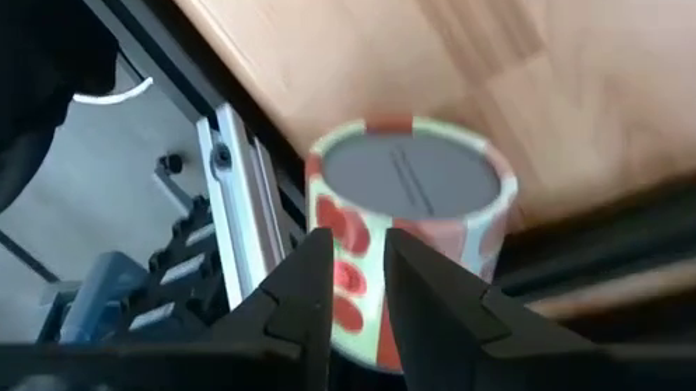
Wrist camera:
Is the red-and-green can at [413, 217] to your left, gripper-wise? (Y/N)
N.
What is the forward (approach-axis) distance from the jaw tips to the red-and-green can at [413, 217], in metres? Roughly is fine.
0.01 metres.
